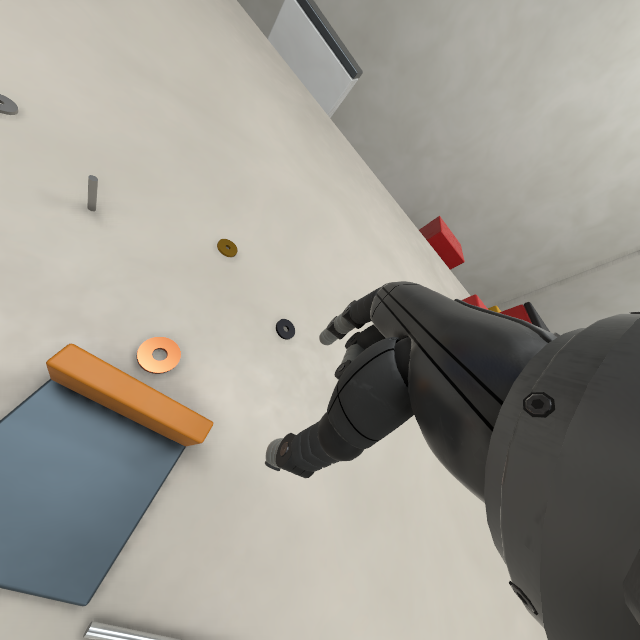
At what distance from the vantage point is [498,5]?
6.297 feet

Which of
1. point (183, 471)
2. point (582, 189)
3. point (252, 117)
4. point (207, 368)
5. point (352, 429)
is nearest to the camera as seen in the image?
point (352, 429)

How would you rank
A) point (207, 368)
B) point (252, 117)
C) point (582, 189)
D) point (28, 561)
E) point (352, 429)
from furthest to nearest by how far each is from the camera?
1. point (582, 189)
2. point (252, 117)
3. point (207, 368)
4. point (28, 561)
5. point (352, 429)

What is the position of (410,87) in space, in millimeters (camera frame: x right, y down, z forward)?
(863, -2217, 2358)

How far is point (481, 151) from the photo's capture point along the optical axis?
8.310ft

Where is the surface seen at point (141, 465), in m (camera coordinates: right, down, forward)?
(-0.175, 0.142, 0.242)

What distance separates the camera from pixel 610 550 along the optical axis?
0.98 inches

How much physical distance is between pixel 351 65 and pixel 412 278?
69.12 inches

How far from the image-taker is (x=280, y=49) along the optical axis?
173.8 centimetres

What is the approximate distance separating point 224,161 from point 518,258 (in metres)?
3.805

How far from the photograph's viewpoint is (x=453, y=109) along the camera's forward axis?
7.808 ft

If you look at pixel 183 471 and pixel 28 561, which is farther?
pixel 183 471

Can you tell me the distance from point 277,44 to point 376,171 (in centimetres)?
153.8

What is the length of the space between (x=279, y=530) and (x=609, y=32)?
3.653 metres

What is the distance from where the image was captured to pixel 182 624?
224mm

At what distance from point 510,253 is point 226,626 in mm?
3979

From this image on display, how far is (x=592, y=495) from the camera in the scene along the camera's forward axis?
0.088ft

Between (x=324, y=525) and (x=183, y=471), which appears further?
(x=324, y=525)

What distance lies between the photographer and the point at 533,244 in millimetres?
2982

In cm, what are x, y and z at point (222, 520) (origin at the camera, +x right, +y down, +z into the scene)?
(-10.7, 22.1, 27.3)

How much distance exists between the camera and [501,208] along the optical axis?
282.2 centimetres

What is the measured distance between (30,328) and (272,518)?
0.329 meters

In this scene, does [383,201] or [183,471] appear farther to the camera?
[383,201]
